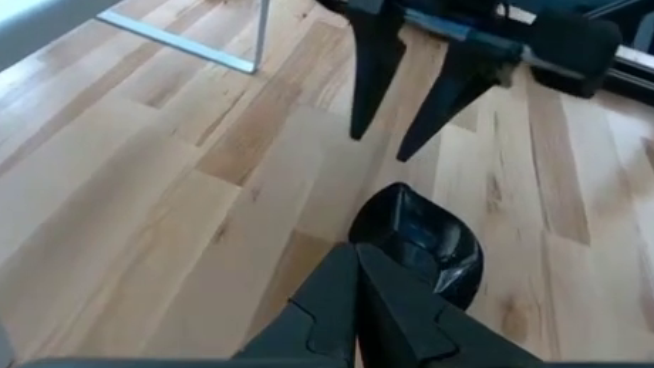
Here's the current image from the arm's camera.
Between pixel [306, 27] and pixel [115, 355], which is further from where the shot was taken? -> pixel [306, 27]
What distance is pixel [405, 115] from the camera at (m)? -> 0.433
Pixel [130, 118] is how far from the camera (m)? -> 0.340
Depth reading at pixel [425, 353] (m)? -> 0.061
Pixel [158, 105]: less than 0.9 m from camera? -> Yep
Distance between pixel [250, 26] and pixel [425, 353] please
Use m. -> 0.473
